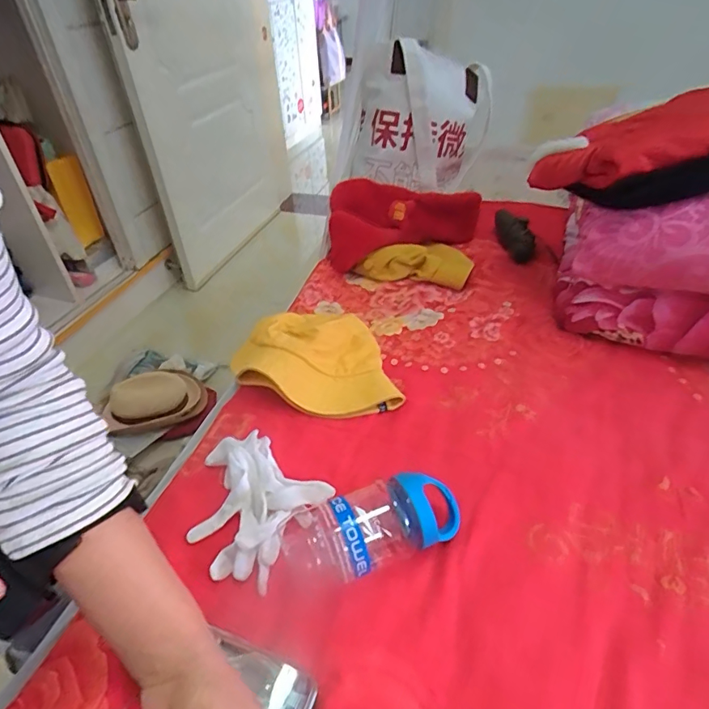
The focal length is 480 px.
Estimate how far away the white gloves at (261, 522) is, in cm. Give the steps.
Edge pixels: (253, 430), (264, 594)
Physical span ≈ 17.5 cm
Apparent span = √((264 − 253)² + (594 − 430)²) = 164 px
Depth = focal length × physical span / apparent span = 480 × 17.5 / 164 = 51.2 cm
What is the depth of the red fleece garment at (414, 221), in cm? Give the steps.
Edge pixels: (328, 225), (475, 229)
Physical span ≈ 26.9 cm
Apparent span = √((475 − 328)² + (229 − 225)²) = 147 px
Depth = focal length × physical span / apparent span = 480 × 26.9 / 147 = 87.8 cm
